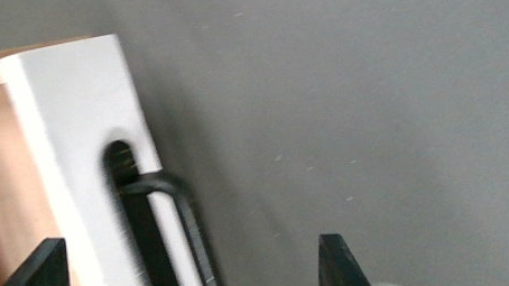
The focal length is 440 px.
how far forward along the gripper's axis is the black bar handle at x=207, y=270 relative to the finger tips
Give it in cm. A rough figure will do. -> 5 cm.
